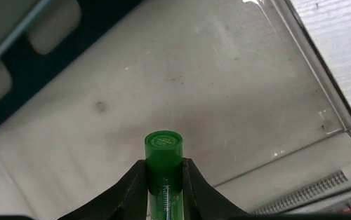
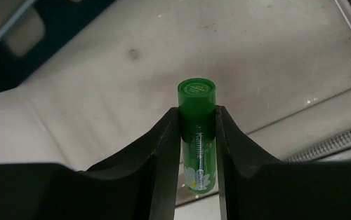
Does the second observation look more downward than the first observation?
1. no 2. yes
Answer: 2
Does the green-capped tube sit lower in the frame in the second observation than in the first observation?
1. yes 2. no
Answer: 2
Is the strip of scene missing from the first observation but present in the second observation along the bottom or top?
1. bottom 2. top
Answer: 1
